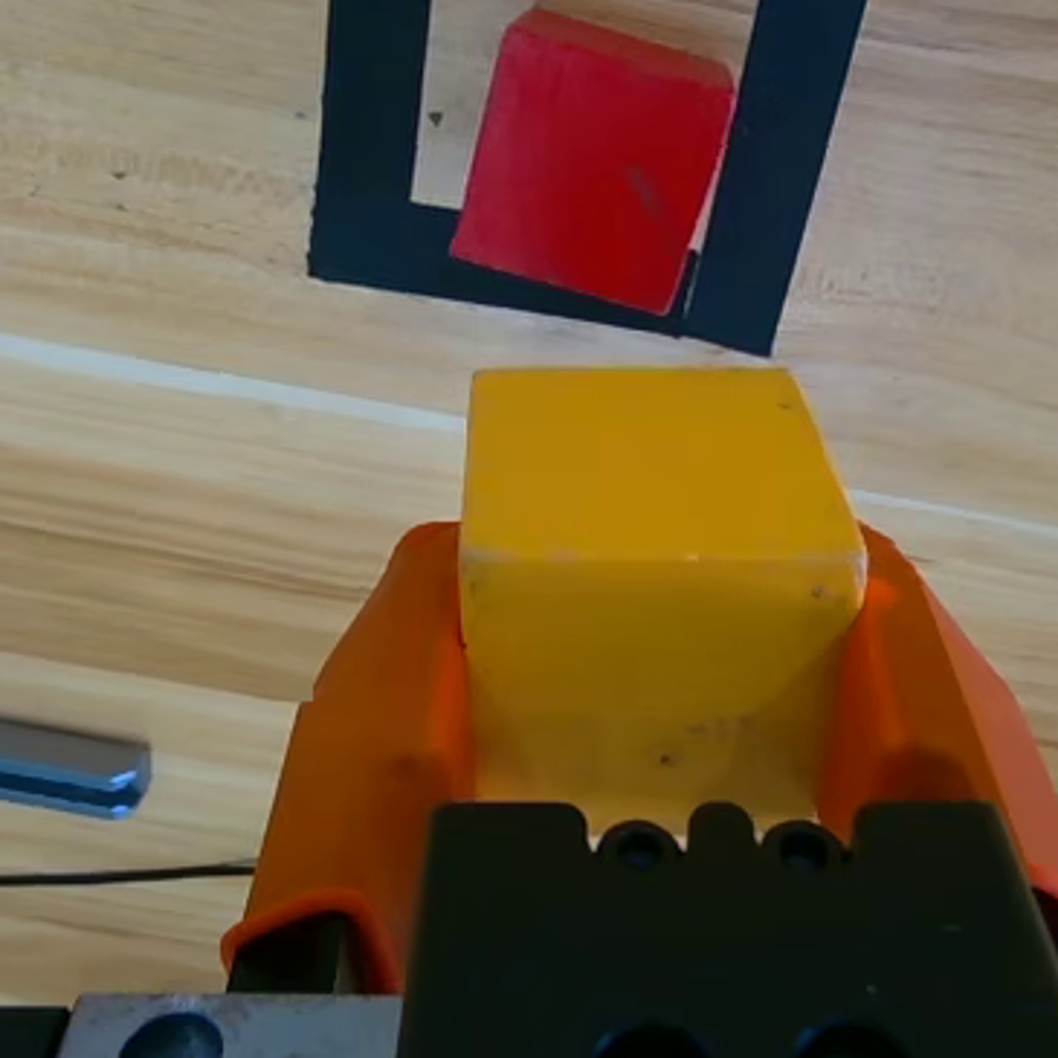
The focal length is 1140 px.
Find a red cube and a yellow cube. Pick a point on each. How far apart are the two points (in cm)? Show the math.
Red cube: at (601, 143), depth ≈ 18.9 cm
Yellow cube: at (665, 563), depth ≈ 11.5 cm
Offset in the image plane ≈ 6.6 cm
Depth offset = 18.9 - 11.5 = 7.4 cm
Straight-line distance = sqrt(offset in the image plane^2 + depth offset^2) = sqrt(6.6^2 + 7.4^2) = 9.9 cm
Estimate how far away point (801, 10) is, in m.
0.22
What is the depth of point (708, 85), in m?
0.19
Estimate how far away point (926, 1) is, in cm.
21.4
